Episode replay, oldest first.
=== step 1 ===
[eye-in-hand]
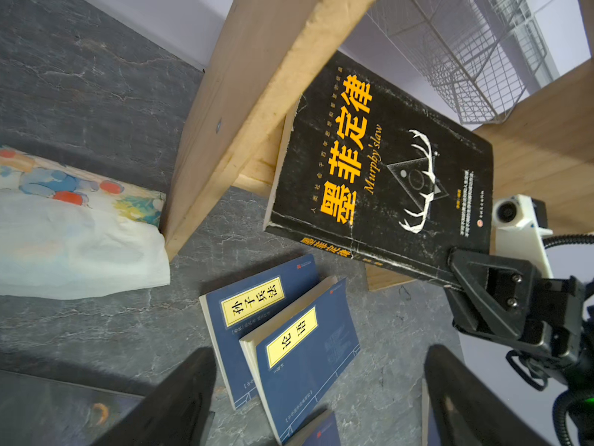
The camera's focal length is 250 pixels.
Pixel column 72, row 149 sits 31 cm from the camera.
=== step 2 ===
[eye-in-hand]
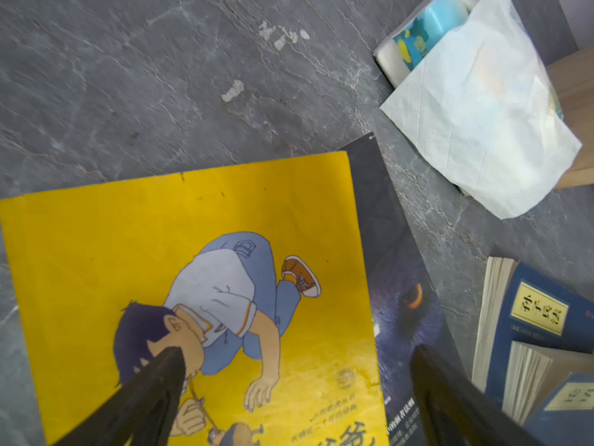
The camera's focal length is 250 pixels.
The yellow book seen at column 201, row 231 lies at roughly 11 cm from the camera.
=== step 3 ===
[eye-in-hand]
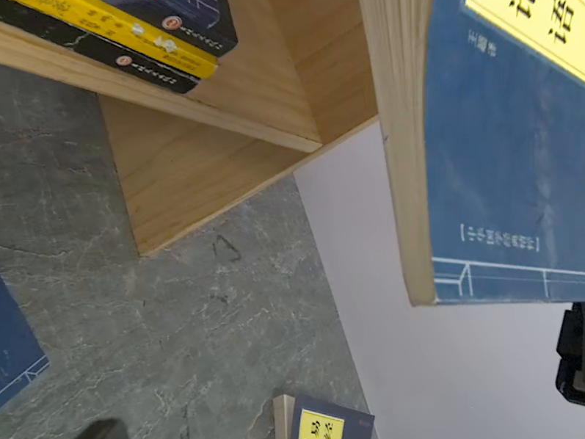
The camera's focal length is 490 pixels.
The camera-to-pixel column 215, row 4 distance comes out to 22 cm.
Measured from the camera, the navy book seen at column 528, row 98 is 17 cm away.
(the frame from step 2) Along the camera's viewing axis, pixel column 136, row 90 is 13 cm out.
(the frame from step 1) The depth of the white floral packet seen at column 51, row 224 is 22 cm.
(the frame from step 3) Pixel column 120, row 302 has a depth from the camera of 46 cm.
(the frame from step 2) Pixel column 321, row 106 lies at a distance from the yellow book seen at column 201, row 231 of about 12 cm.
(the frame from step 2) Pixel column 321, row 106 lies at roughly 17 cm from the camera.
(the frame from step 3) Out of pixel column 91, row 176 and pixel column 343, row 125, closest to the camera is pixel column 343, row 125.
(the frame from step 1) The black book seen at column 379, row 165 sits 19 cm from the camera.
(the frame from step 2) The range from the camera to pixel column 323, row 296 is 12 cm.
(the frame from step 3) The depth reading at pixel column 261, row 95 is 34 cm.
